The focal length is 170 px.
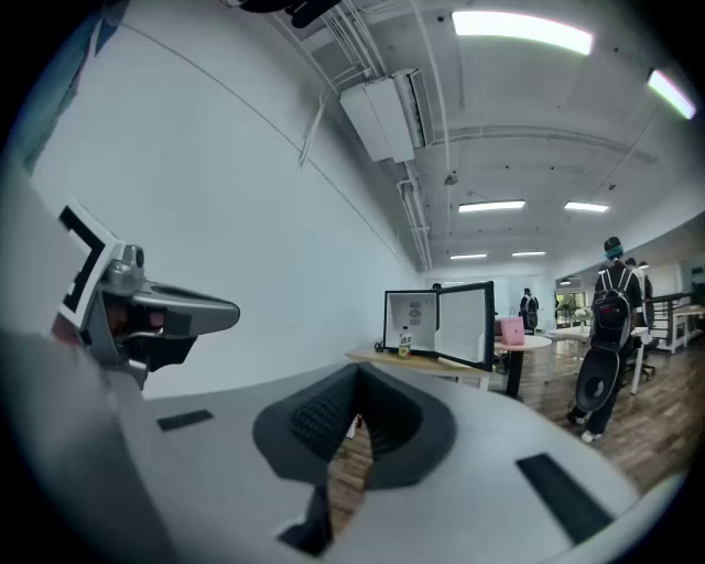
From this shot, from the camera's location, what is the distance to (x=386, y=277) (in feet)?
8.997

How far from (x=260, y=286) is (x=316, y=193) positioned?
0.864 metres

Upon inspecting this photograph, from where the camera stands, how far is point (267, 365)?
77.4 centimetres

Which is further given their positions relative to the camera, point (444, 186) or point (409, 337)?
point (444, 186)

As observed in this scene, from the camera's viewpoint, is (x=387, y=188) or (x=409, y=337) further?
(x=387, y=188)

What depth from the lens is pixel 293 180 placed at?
1002 mm

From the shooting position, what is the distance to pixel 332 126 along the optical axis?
1.434m

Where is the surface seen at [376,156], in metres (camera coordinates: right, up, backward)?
(0.265, 1.557, -1.827)

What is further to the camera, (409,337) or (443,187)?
(443,187)

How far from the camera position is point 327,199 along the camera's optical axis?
4.468ft

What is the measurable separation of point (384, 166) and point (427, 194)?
1.395 meters

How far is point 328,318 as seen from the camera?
4.275ft

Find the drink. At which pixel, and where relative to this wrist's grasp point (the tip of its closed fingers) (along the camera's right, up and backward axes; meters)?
[404, 342], offset (0.342, -0.370, -0.957)

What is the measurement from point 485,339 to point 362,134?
7.206 ft

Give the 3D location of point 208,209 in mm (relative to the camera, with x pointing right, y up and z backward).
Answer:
(-635, 303, -553)

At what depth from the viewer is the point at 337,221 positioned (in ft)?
4.918

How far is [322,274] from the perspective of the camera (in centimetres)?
126.1

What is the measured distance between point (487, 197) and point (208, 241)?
4.950 m
